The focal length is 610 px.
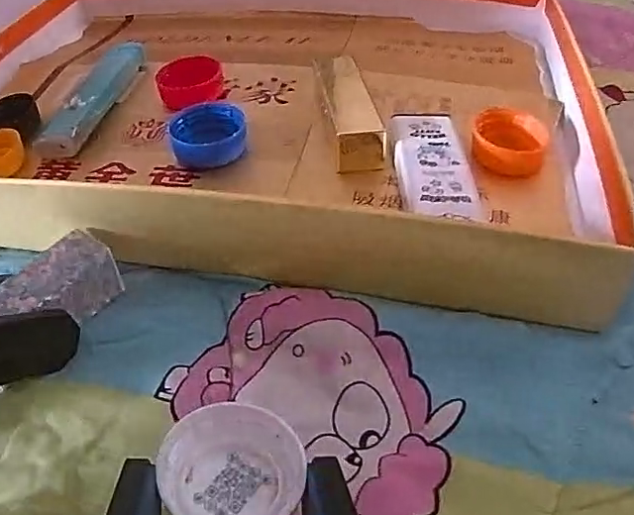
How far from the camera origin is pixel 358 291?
0.591ft

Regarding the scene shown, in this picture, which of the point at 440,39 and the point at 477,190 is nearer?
the point at 477,190

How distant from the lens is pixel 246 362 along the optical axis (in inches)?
6.47

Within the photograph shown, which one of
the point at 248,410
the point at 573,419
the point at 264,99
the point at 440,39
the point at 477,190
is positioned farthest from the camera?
the point at 440,39

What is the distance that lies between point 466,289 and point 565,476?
59 mm

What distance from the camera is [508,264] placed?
160mm

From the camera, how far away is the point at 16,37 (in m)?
0.308

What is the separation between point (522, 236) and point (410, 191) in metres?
0.053

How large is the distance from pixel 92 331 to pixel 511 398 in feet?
0.403

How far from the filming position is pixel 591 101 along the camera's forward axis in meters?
0.214

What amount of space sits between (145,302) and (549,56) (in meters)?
0.239

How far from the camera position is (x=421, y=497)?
0.439 feet

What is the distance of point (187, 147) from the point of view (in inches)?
8.70

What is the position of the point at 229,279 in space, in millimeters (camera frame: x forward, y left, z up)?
(188, 27, -7)

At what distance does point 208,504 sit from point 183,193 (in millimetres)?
89

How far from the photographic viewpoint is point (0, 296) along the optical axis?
16.2 cm

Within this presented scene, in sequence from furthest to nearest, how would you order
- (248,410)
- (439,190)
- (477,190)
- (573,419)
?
(477,190) > (439,190) > (573,419) > (248,410)

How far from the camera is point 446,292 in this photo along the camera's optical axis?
0.565ft

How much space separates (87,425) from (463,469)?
0.322 feet

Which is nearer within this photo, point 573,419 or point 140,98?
point 573,419

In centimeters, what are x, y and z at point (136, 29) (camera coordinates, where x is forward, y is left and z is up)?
(35.2, 10.9, 14.6)

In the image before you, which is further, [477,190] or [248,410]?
[477,190]

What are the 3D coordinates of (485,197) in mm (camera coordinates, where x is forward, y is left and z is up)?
(215, -62, 22)
